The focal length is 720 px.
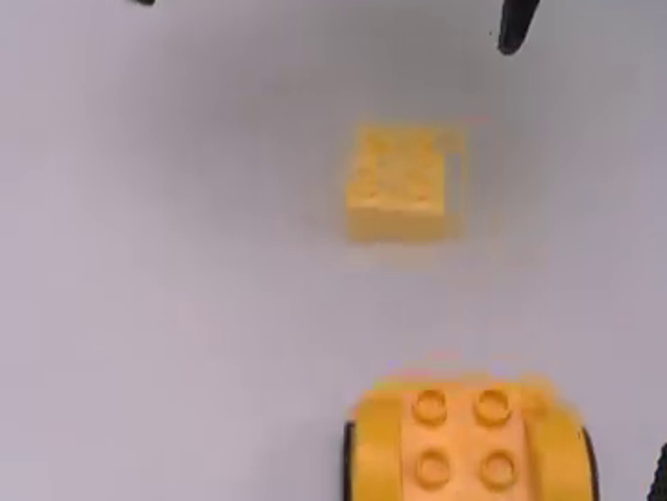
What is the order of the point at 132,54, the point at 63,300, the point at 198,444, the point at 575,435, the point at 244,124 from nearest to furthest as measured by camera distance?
1. the point at 575,435
2. the point at 198,444
3. the point at 63,300
4. the point at 244,124
5. the point at 132,54

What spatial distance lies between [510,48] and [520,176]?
0.08 metres

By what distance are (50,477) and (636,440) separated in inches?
6.66

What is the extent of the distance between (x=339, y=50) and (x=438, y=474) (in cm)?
18.4

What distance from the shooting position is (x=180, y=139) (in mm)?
280

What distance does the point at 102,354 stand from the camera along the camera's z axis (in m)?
0.23

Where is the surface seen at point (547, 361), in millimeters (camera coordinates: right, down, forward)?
(64, 33, 221)

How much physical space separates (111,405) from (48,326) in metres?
0.04

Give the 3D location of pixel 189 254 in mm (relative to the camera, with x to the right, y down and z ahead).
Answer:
(-51, 1, 251)

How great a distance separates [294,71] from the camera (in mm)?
295

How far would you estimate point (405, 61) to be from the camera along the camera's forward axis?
29.3 cm

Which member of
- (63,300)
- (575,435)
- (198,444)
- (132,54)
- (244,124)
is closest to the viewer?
(575,435)

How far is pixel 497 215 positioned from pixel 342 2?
12.9cm

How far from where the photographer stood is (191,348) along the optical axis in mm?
232

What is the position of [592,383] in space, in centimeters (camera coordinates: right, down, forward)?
(7.5, 3.9, 21.6)

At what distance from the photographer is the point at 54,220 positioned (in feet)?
0.87

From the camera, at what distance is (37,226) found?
0.26m

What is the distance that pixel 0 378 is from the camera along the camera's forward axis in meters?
0.23

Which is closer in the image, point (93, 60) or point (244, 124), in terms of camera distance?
point (244, 124)

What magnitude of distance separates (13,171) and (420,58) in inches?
6.67

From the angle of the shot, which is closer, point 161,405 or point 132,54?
point 161,405

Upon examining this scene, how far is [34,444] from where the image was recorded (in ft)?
0.72

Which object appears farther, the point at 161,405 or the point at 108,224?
the point at 108,224
